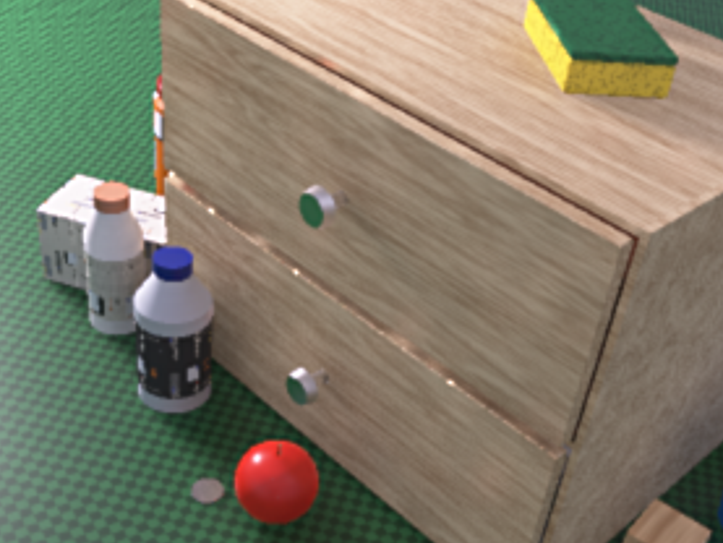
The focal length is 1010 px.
Q: I want to know how far the sponge seen at [599, 45] is from the camera.
A: Approx. 64.7 cm.
Q: How far away from the viewer does the bottle seen at [173, 335] sit?
A: Approx. 78.3 cm.
Q: Check whether the distance from the camera to the surface at [531, 463] is below 30 cm. (yes/no)
A: No.
Q: What's nearer the camera in this picture, the surface at [484, 492] or the surface at [669, 471]?
A: The surface at [484, 492].
Q: Which of the surface at [291, 416] or the surface at [384, 353] is the shorter distance from the camera?
A: The surface at [384, 353].
Q: Determine the distance from the bottle seen at [173, 335] to the surface at [669, 471].
A: Approx. 40.2 cm.
Q: In this image, is the surface at [264, 228] over 200 cm away from the camera? (yes/no)
A: No.
